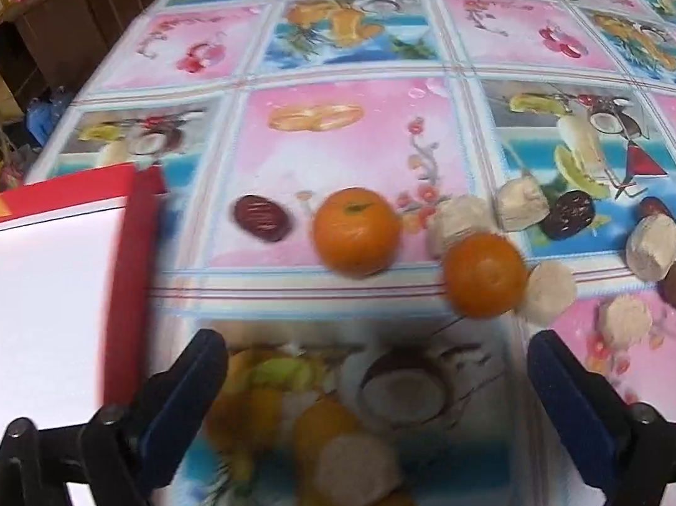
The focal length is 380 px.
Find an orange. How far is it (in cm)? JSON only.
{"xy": [483, 268], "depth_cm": 13.1}
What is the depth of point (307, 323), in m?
0.15
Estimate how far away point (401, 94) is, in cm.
22.2
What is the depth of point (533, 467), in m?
0.11
